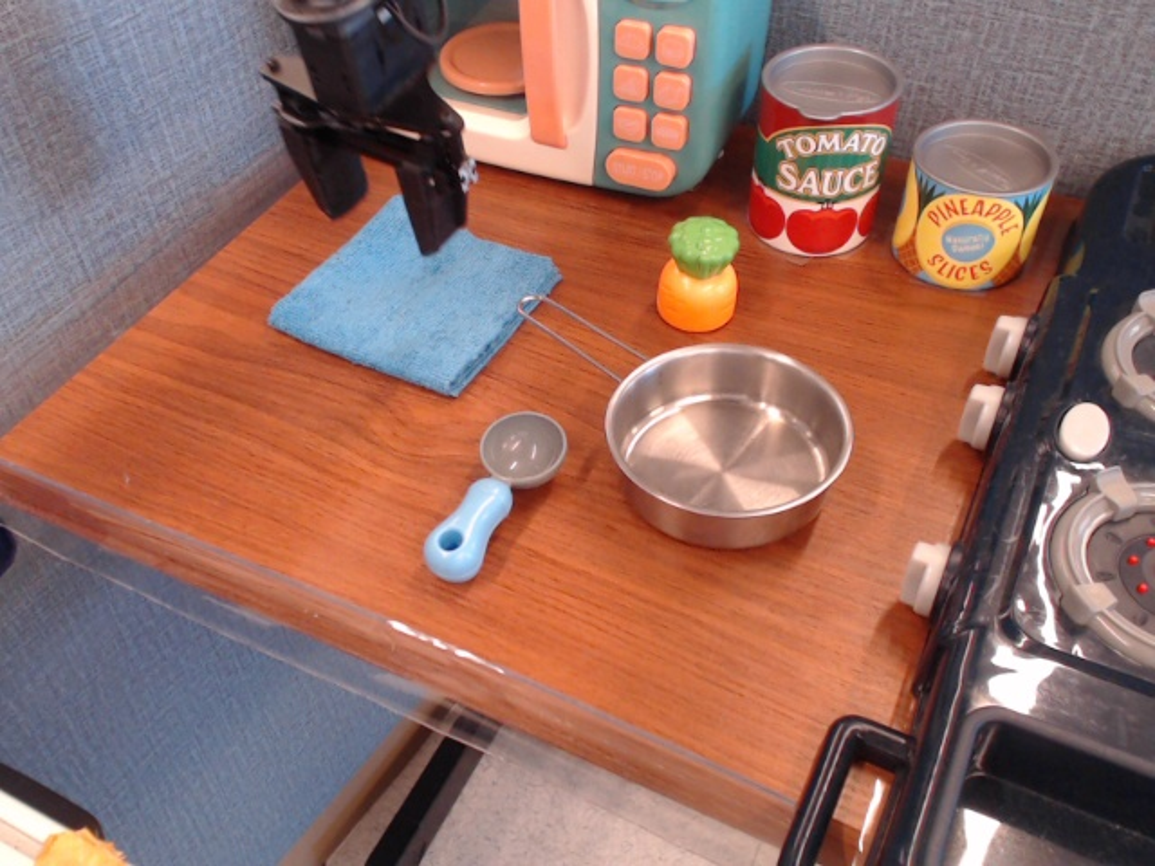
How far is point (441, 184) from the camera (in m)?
0.441
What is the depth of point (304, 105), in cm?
45.9
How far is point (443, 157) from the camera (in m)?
0.436
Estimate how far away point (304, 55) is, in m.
0.422
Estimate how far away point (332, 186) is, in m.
0.487
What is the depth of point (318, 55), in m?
0.416
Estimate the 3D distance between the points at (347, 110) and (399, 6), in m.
0.045
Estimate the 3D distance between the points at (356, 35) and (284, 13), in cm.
2.6
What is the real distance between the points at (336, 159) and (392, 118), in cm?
6.5
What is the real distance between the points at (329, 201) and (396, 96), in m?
0.072
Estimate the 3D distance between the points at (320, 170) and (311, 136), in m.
0.019
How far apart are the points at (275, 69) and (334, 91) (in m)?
0.047
